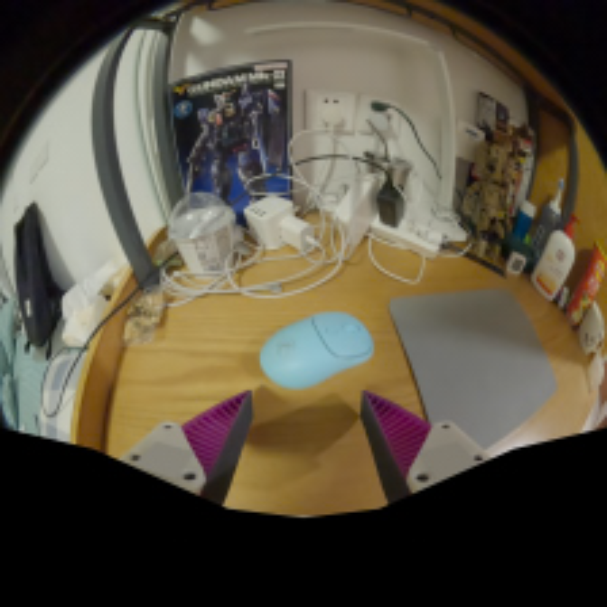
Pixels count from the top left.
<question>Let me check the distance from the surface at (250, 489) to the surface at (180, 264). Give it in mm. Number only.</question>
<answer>318</answer>
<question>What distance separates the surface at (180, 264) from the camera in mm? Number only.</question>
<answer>329</answer>
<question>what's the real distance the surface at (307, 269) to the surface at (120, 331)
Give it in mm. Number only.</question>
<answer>275</answer>
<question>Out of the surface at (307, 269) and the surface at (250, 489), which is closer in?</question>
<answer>surface at (250, 489)</answer>
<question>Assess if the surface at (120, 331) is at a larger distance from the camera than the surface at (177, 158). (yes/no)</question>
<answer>no</answer>
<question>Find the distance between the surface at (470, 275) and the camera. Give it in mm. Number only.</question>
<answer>323</answer>
